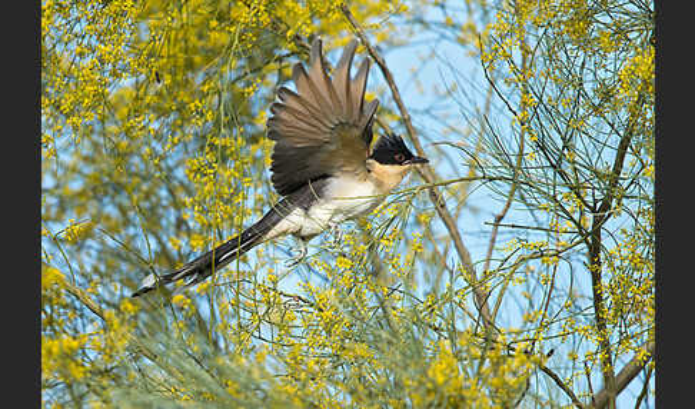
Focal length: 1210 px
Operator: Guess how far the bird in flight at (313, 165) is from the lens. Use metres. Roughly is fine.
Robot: 1.4 m
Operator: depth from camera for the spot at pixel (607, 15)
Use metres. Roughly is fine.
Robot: 1.3 m
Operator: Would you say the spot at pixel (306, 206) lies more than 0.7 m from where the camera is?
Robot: yes
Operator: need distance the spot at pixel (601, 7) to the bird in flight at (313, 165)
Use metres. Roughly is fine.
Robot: 0.4 m
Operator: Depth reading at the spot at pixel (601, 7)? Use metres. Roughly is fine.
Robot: 1.3 m
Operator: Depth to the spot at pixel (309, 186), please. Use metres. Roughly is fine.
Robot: 1.4 m
